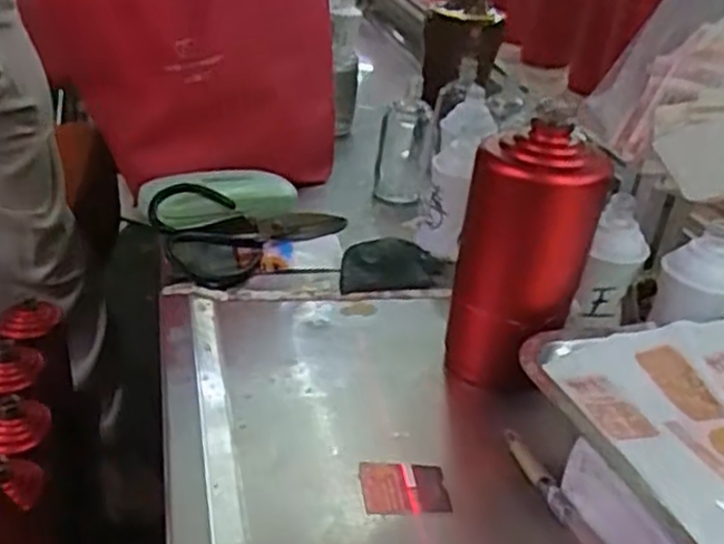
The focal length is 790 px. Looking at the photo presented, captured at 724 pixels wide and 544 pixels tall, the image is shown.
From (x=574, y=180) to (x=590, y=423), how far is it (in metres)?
0.15

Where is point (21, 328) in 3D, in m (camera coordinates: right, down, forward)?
(-0.408, 0.067, 0.911)

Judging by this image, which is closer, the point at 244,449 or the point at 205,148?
the point at 244,449

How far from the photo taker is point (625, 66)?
0.53 metres

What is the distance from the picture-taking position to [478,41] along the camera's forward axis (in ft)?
3.03

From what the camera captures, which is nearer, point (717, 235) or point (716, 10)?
point (716, 10)

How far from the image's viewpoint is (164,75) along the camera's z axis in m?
0.72

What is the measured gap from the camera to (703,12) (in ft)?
1.70

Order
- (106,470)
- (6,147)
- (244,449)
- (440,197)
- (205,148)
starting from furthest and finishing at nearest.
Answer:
(106,470), (6,147), (205,148), (440,197), (244,449)

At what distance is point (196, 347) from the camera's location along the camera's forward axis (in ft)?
1.85

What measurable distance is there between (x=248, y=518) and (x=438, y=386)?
0.623 ft

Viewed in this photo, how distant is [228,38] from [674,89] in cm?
41.3

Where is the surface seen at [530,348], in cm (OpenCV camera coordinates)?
(10.6, 4.9, 51.6)

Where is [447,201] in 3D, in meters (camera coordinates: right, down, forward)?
(0.075, -0.062, 0.726)

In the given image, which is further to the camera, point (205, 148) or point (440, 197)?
point (205, 148)

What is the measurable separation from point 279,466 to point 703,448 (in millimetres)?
244

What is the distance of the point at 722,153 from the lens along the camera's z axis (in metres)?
0.55

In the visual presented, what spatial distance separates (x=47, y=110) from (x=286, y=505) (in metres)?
0.80

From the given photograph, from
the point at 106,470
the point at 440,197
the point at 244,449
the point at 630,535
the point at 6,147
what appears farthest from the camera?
the point at 106,470

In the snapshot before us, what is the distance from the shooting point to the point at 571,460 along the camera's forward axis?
1.564ft

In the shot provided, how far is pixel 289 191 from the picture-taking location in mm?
781

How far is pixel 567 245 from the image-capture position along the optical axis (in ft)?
1.72

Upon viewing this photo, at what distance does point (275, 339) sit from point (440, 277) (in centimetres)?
18.0
